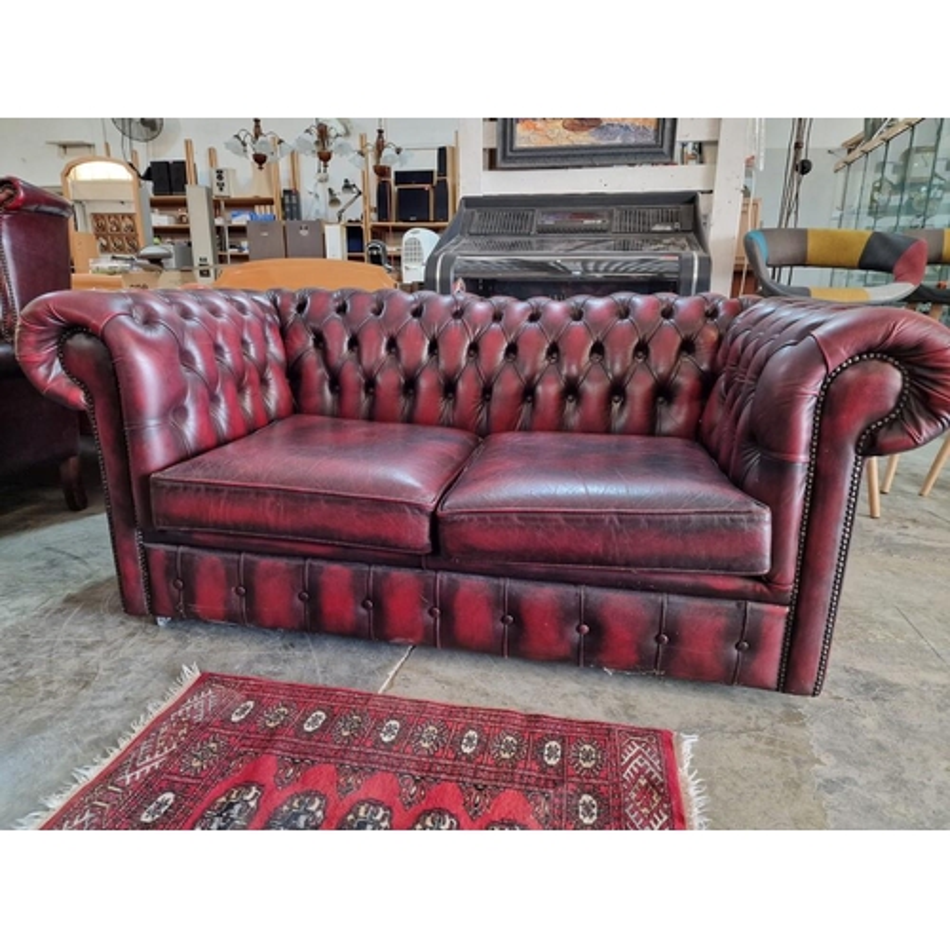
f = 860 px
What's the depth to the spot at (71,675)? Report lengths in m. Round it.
1.5 meters

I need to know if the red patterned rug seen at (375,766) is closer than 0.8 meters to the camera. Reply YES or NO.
NO

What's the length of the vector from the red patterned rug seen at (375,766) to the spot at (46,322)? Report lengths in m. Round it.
1.0 meters

